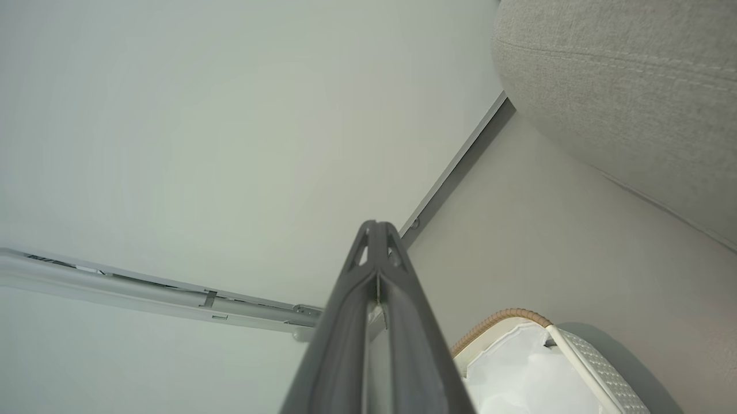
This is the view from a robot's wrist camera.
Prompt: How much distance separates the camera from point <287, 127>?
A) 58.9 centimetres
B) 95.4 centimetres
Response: A)

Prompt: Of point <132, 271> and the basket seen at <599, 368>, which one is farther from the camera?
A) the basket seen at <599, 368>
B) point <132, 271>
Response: B)

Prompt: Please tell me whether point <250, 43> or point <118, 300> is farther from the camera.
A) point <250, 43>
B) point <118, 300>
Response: B)

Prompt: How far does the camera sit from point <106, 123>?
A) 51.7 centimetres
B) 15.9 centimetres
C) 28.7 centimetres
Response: A)

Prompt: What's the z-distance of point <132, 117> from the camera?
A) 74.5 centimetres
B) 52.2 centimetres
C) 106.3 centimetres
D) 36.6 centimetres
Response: B)

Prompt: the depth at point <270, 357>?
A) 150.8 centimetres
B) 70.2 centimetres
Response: B)

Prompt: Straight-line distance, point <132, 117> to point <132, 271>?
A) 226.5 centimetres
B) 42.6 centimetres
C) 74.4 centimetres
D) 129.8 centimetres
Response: B)

